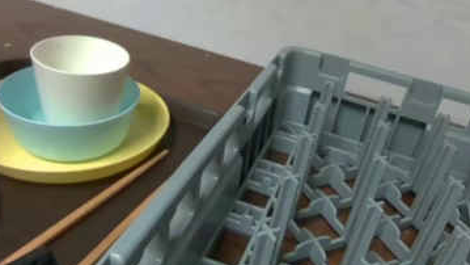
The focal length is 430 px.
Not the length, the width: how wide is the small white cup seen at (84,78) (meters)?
0.069 m.

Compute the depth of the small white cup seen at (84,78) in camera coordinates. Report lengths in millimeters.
327 mm.

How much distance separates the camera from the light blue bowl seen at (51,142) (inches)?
13.5 in.

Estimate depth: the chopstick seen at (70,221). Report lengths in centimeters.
30.8 cm.

